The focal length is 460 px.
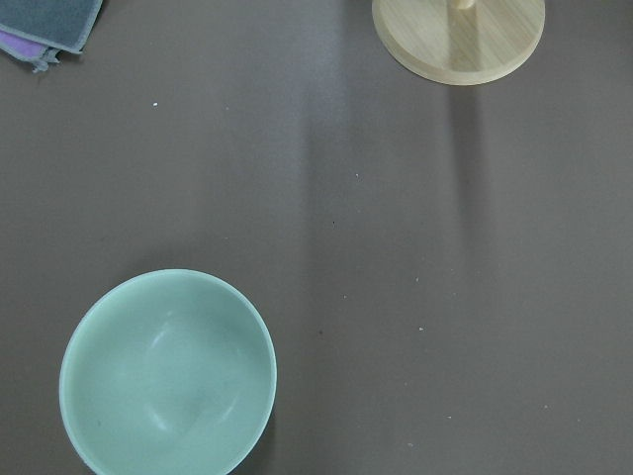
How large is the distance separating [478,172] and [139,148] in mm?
279

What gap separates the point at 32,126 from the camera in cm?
38.6

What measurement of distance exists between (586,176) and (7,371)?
1.553ft

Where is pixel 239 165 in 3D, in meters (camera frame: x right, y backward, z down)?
(-0.064, -0.376, -0.058)

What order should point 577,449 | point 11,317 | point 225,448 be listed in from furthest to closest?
point 11,317, point 577,449, point 225,448

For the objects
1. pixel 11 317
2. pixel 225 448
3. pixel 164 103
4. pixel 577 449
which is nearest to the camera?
pixel 225 448

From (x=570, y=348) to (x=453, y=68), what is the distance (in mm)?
240

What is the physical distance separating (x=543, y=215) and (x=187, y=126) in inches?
11.79

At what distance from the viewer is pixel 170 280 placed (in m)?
0.305

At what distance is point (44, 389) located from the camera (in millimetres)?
336

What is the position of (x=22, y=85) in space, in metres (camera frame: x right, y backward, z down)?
(-0.257, -0.396, -0.131)

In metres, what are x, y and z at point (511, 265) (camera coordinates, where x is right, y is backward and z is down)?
(0.150, -0.353, 0.023)

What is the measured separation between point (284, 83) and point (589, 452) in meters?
0.367

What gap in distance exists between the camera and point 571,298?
1.138 ft

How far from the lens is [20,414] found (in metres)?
0.331

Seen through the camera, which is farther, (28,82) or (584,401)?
(28,82)

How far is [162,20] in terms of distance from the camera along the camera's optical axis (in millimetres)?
410

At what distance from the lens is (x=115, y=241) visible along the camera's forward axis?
1.188 feet

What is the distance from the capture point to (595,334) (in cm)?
34.0

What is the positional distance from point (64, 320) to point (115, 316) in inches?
2.81

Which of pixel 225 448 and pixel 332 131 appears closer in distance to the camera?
pixel 225 448

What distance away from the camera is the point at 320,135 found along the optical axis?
0.382 m
